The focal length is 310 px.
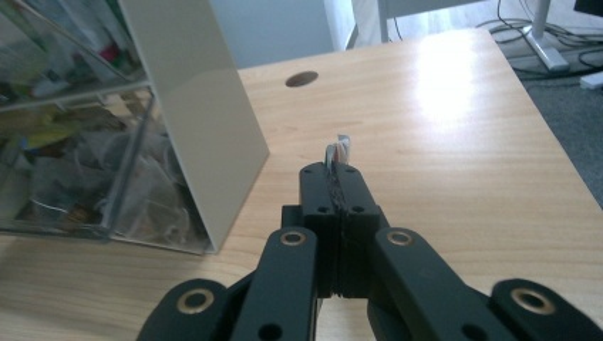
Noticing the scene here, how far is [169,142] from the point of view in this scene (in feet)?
0.673

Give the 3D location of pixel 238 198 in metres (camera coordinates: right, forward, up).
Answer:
(-0.054, 0.266, -0.024)

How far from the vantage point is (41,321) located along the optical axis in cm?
23.4

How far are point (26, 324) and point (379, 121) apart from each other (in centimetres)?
34.4

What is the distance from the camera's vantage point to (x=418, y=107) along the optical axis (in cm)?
31.6

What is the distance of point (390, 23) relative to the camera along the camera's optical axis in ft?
7.100

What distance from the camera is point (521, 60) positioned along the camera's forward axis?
1.489 metres

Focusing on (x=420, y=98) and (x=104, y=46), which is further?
(x=420, y=98)

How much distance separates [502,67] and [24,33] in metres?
0.402

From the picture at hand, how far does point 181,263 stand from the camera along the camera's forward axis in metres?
0.241

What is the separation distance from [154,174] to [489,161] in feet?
0.791

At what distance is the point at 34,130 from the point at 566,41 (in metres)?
2.055

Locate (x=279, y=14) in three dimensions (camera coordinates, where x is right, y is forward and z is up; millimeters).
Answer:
(-121, 1730, 872)

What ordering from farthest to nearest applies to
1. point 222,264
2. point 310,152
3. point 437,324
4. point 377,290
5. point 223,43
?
point 310,152, point 223,43, point 222,264, point 377,290, point 437,324

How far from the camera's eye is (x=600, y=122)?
1.048 metres

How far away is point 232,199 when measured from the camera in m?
0.257

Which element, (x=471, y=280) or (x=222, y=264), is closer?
(x=471, y=280)
